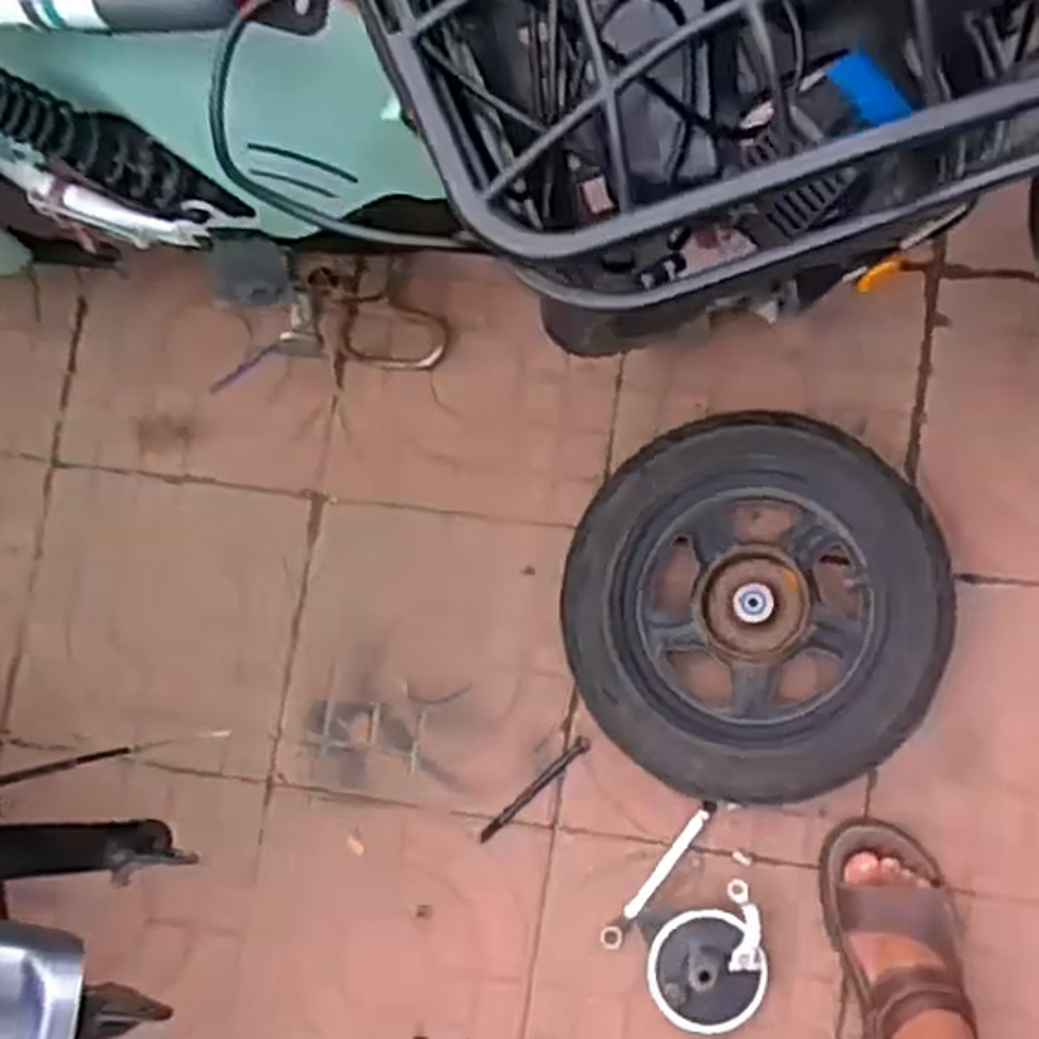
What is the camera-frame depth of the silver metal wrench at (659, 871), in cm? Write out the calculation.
Edge pixels: (714, 806), (604, 948)
Physical size across the view ≈ 16.9 cm
Size in pixels = √((714 − 604)² + (948 − 806)²) = 180 px
Focal length ≈ 1180 px
Distance from the camera = focal length × physical size ÷ size in pixels = 1180 × 16.9 ÷ 180 = 110.8 cm
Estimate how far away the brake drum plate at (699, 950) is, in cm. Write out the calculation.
Edge pixels: (732, 881), (732, 1034)
Physical size across the view ≈ 14.0 cm
Size in pixels = 1034 − 881 = 153 px
Distance from the camera = focal length × physical size ÷ size in pixels = 1180 × 14.0 ÷ 153 = 108.0 cm
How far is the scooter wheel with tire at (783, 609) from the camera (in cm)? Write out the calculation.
Edge pixels: (559, 609), (957, 609)
Physical size across the view ≈ 37.0 cm
Size in pixels = 957 − 559 = 398 px
Distance from the camera = focal length × physical size ÷ size in pixels = 1180 × 37.0 ÷ 398 = 109.7 cm
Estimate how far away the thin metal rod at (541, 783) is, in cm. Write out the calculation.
Edge pixels: (479, 844), (587, 738)
Physical size across the view ≈ 14.6 cm
Size in pixels = √((587 − 479)² + (844 − 738)²) = 151 px
Distance from the camera = focal length × physical size ÷ size in pixels = 1180 × 14.6 ÷ 151 = 114.1 cm
